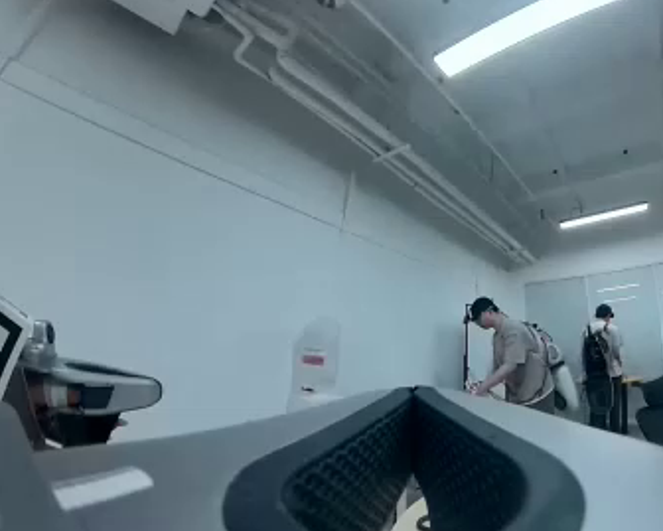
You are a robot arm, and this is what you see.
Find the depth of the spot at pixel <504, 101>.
The distance from the camera to the spot at pixel <504, 101> comes out to 2.57m.
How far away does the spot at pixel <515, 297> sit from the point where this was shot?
In camera coordinates, the spot at pixel <515, 297> has a depth of 4.57m.
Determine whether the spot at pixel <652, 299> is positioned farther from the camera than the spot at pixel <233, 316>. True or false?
True.
